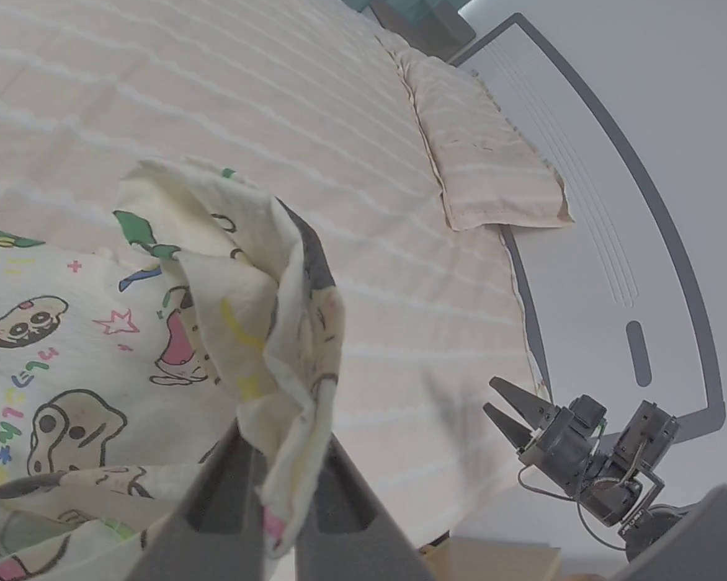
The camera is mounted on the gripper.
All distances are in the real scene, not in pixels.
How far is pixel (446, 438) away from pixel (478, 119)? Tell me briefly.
About 830mm apart.
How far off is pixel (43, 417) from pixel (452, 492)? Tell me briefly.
Somewhere around 501mm.
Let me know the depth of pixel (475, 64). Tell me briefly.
Roughly 1114mm from the viewpoint.
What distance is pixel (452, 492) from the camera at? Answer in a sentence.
I'd estimate 444mm.
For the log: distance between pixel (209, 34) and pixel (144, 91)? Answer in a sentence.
I'd say 194mm.
